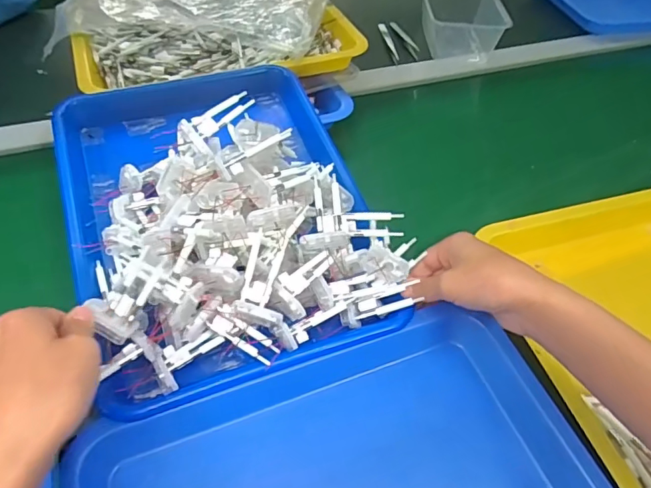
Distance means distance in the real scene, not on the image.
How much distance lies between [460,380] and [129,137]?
39.3 centimetres

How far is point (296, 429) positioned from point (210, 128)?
256 mm

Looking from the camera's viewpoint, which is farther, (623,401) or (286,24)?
(286,24)

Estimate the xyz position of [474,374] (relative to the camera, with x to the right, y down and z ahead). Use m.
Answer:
(0.122, 0.107, 0.396)

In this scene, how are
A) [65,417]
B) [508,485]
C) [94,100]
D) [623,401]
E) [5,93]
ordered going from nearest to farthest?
[65,417] → [623,401] → [508,485] → [94,100] → [5,93]

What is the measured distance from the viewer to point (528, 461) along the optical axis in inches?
14.02

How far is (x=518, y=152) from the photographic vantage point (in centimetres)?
118.7

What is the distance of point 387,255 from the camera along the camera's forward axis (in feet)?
1.258

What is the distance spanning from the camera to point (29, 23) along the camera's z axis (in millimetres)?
726

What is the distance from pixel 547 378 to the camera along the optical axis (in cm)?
36.7

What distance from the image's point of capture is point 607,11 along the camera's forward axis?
3.220 ft

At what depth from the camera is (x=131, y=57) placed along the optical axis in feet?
1.806

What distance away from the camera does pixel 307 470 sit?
1.217 ft

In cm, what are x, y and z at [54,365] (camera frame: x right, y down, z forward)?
(-13.8, 6.2, 24.7)

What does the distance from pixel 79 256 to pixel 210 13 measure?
0.340m

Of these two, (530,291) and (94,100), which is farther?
(94,100)

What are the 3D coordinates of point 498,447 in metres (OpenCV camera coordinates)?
(0.131, 0.154, 0.368)

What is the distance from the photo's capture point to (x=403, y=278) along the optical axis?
15.36 inches

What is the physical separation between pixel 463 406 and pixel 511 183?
3.135ft

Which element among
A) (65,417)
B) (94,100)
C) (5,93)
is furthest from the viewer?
(5,93)

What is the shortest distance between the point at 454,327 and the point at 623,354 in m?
0.138

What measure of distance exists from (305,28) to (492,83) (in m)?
0.654

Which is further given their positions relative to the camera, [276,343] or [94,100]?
[94,100]
